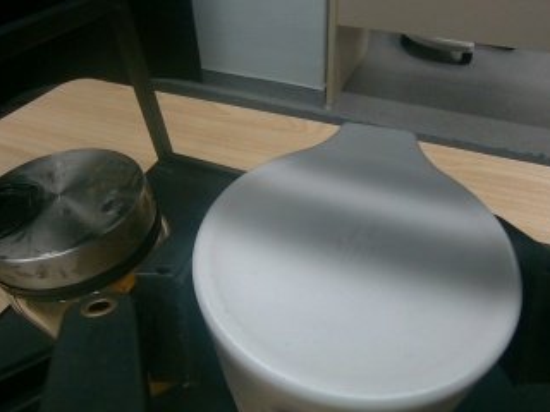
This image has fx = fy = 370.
Question: Camera distance of the spot at pixel 281,21?
A: 41 cm
B: 148 cm
C: 78 cm
D: 281 cm
Answer: B

Question: Report the point-to-point distance between the spot at pixel 454,57 and the spot at pixel 518,19.
A: 12 cm
B: 80 cm
C: 23 cm
D: 43 cm
Answer: B

Question: What is the distance between the spot at pixel 538,122 and the spot at pixel 296,91, measured point to point?
A: 26 cm
B: 13 cm
C: 101 cm
D: 51 cm
Answer: C

Question: how far away is the spot at pixel 305,311 from the camera in this shot
A: 6 cm
B: 11 cm
Answer: A

Question: Depth of the spot at pixel 538,122 from the viewer?
A: 242 cm
B: 142 cm
Answer: B

Question: What's the depth to the spot at pixel 454,57?
A: 188 cm
B: 85 cm
C: 57 cm
D: 126 cm
Answer: A

Question: Q: distance between the spot at pixel 281,21 and the spot at pixel 305,311?
A: 160 cm
B: 226 cm
Answer: A

Question: Range to the spot at pixel 327,47?
A: 95 cm
B: 148 cm
Answer: B

